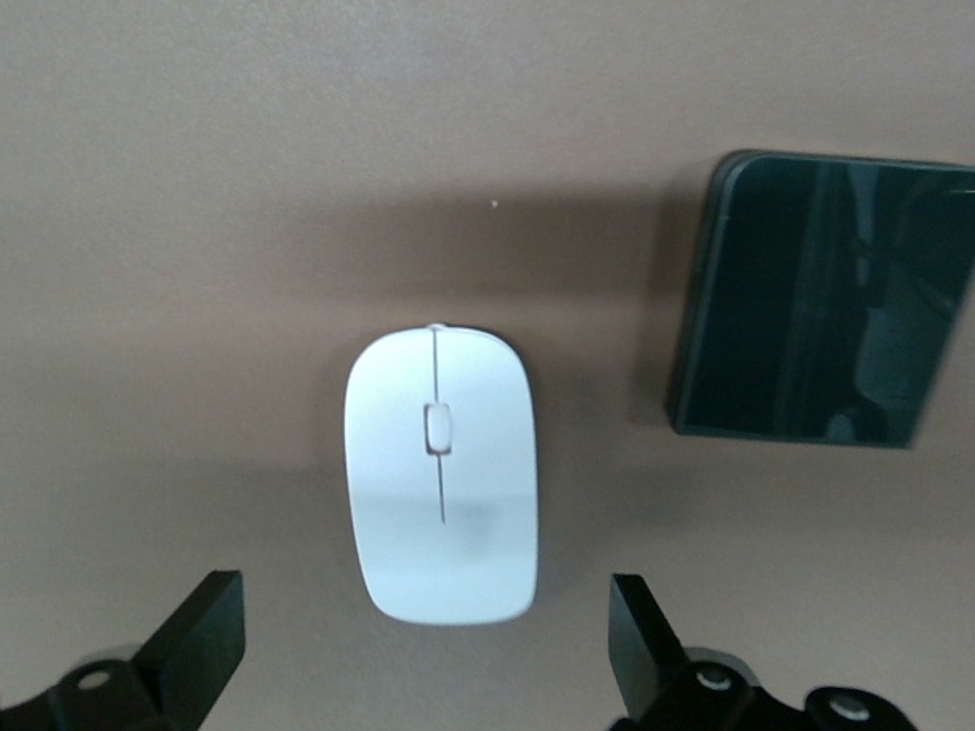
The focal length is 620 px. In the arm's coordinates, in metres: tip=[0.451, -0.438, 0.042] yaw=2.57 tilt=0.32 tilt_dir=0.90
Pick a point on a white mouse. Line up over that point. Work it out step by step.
White mouse: at (440, 475)
Spot straight below the gripper: (437, 500)
Offset right in the picture ≈ 0.001 m
Offset up in the picture ≈ 0.009 m
Picture right, in the arm's axes = (cos(yaw), sin(yaw)) = (cos(2.57), sin(2.57)) = (-0.841, 0.541)
Picture up, in the arm's axes = (-sin(yaw), cos(yaw)) = (-0.541, -0.841)
Move = offset right × picture right + offset up × picture up = 0.001 × (-0.841, 0.541) + 0.009 × (-0.541, -0.841) = (-0.006, -0.007) m
New position = tip + move = (0.451, -0.438) + (-0.006, -0.007) = (0.445, -0.445) m
Distance to move = √((-0.006)² + (-0.007)²) = 0.009 m
Lined up before moving (within 0.02 m)? 0.009 < 0.02, so yes
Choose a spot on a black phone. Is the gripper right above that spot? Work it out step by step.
Black phone: at (821, 298)
Spot straight below the gripper: (437, 500)
Offset right in the picture ≈ 0.110 m
Offset up in the picture ≈ 0.065 m
Picture right, in the arm's axes = (cos(yaw), sin(yaw)) = (cos(2.57), sin(2.57)) = (-0.841, 0.541)
Picture up, in the arm's axes = (-sin(yaw), cos(yaw)) = (-0.541, -0.841)
Move = offset right × picture right + offset up × picture up = 0.110 × (-0.841, 0.541) + 0.065 × (-0.541, -0.841) = (-0.128, 0.005) m
New position = tip + move = (0.451, -0.438) + (-0.128, 0.005) = (0.323, -0.433) m
Distance to move = √((-0.128)² + 0.005²) = 0.128 m
Lined up (within 0.02 m)? 0.128 ≥ 0.02, so no
